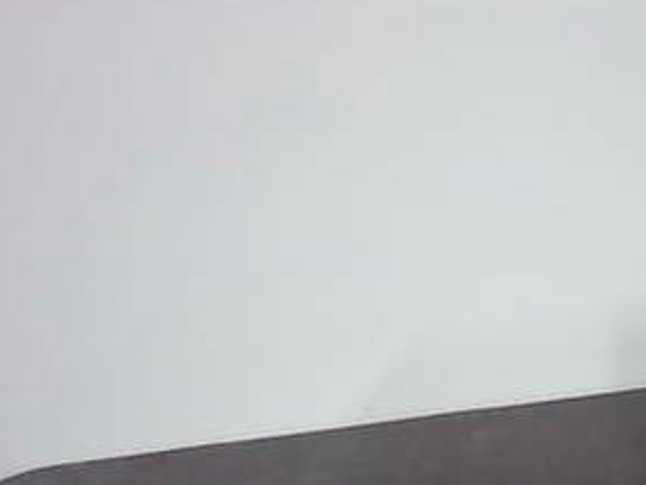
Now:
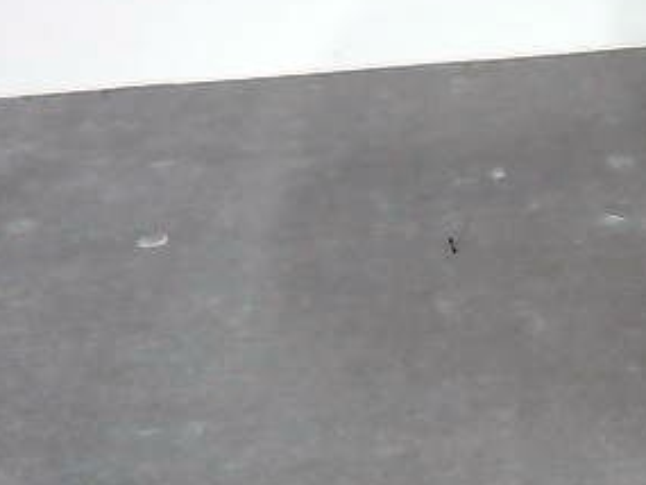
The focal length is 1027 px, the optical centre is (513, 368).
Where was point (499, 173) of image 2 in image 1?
out of view
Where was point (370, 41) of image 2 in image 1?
[399, 397]
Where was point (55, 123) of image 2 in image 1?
out of view
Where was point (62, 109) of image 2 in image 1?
[123, 477]
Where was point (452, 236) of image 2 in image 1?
out of view
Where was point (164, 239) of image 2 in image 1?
out of view
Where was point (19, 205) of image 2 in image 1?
out of view
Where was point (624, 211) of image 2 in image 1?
out of view
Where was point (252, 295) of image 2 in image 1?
out of view
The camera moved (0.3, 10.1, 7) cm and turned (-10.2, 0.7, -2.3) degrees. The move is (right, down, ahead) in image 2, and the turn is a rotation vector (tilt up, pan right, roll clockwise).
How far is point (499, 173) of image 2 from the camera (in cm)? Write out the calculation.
In image 1: out of view, so can't triangulate
Depth ≈ 54.3 cm
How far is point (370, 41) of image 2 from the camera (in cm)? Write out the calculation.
In image 1: (399, 397)
Lens distortion: small
Corrected for the turn = (399, 397) rotated by (10.2, -0.7, 2.3) degrees = (388, 208)
Shift in y = 208 − 41 = 167 px
Pixels from centre = 208 − 368 = -160 px
Depth = (focal length × move down − pixels from centre × move ahead) ÷ shift = (1027 × 10.1 − (-160) × 7) ÷ 167 = (10372.7 − (-1120)) ÷ 167 = 11492.7 ÷ 167 = 68.8 cm
